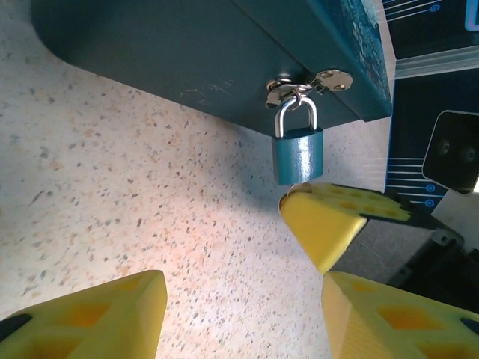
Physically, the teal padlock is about 4.1 centimetres in length.
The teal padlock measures 2.4 centimetres across.
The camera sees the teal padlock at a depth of 13.6 centimetres.
